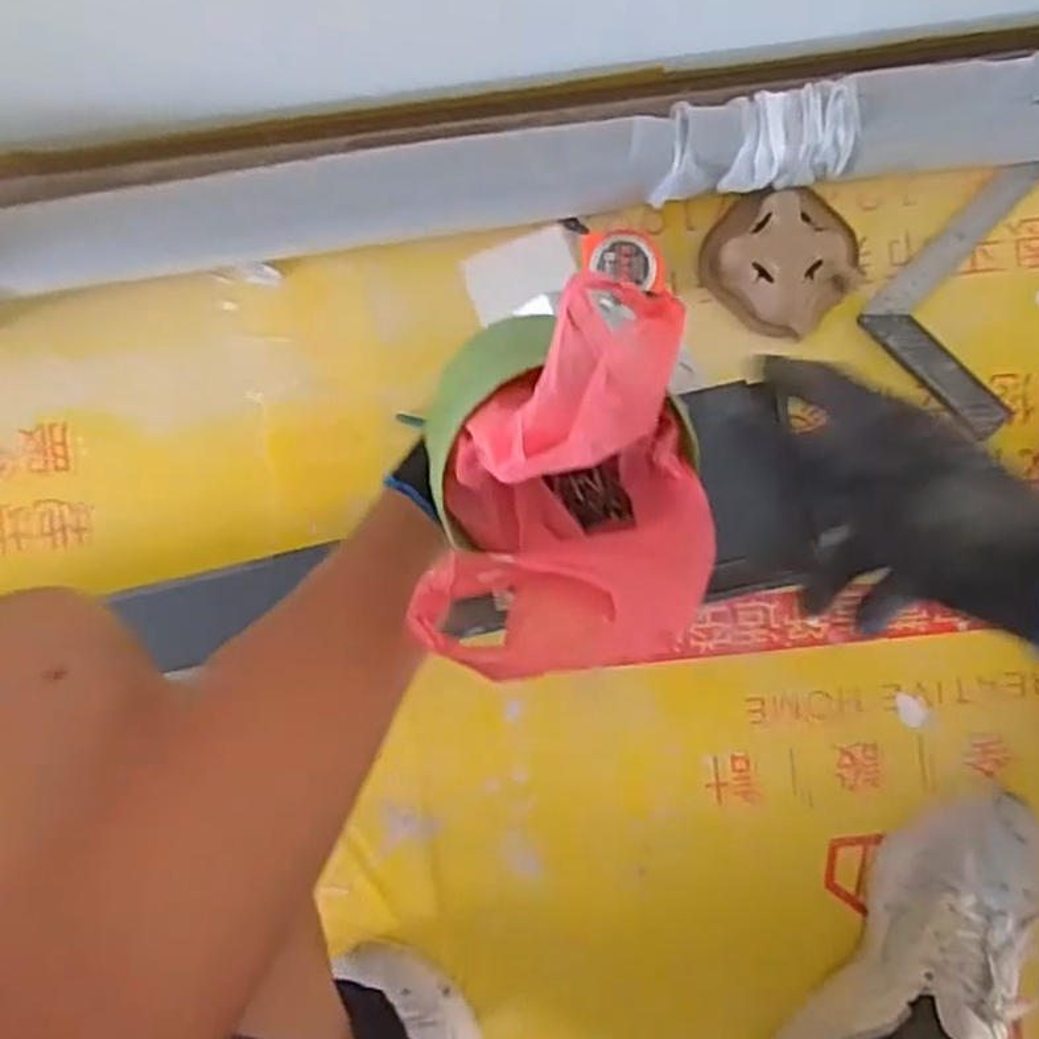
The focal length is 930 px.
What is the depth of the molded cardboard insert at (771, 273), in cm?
70.3
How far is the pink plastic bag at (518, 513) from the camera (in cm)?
40.4
